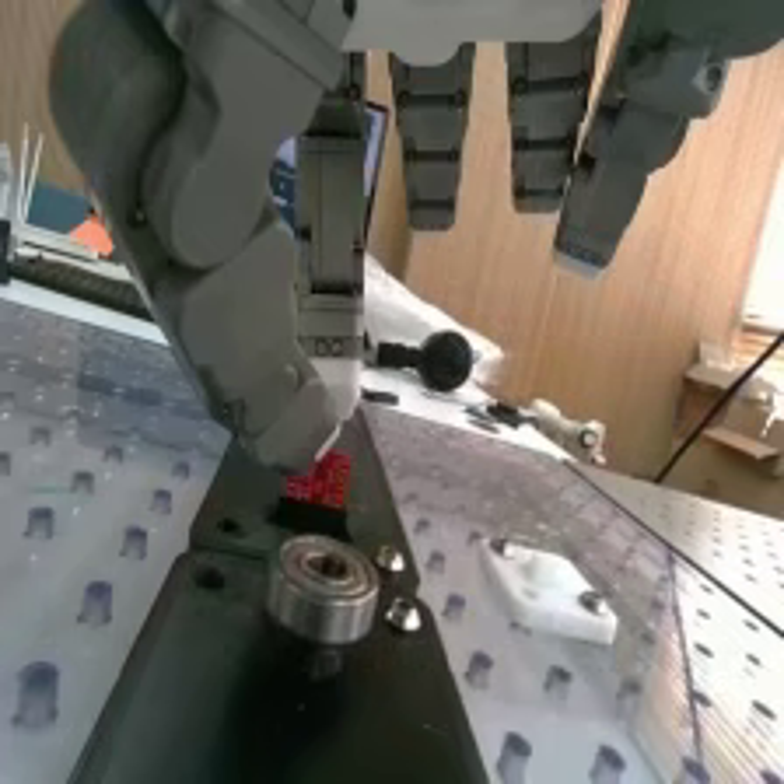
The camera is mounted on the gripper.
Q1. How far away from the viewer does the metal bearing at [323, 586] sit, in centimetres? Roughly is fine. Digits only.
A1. 10

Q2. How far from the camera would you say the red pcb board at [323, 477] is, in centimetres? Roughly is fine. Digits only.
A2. 15

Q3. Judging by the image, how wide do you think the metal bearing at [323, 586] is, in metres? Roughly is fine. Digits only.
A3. 0.02

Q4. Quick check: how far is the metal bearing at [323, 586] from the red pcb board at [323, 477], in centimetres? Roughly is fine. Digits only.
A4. 6

